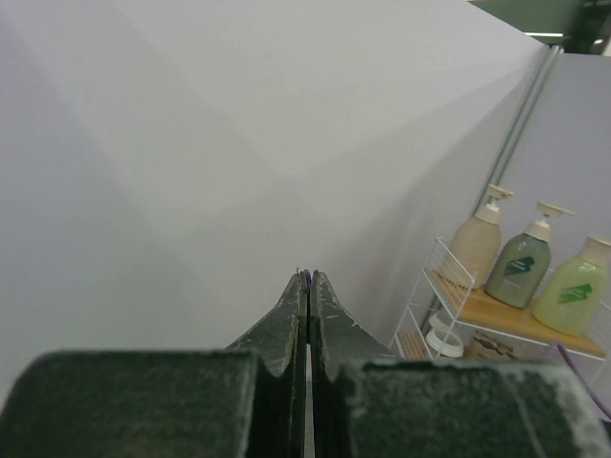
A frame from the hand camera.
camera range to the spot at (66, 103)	0.59m
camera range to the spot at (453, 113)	0.88m
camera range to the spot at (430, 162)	0.91m
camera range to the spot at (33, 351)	0.72m
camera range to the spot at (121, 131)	0.63m
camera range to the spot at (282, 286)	0.89m
